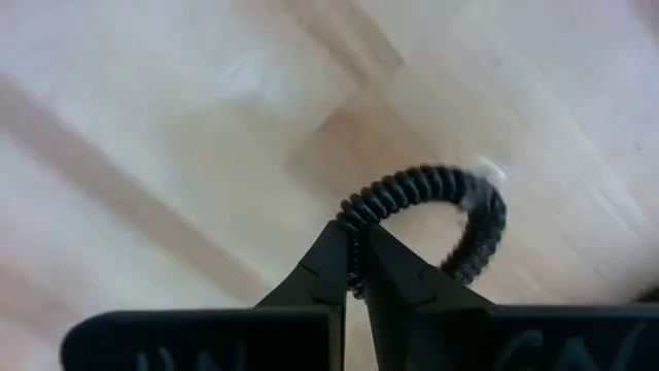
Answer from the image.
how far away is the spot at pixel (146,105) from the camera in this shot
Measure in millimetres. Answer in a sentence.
The z-distance from the camera to the spot at pixel (146,105) is 117 millimetres.

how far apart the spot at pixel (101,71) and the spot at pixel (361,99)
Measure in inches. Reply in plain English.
Straight-line distance, the spot at pixel (101,71) to the spot at pixel (361,99): 4 inches.

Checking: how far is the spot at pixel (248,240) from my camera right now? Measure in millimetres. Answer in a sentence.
From the lens, the spot at pixel (248,240) is about 136 millimetres away.

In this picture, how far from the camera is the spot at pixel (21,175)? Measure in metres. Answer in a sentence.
The spot at pixel (21,175) is at a depth of 0.13 metres.

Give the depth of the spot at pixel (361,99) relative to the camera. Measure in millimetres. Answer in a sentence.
The depth of the spot at pixel (361,99) is 116 millimetres.

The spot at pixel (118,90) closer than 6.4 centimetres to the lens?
no

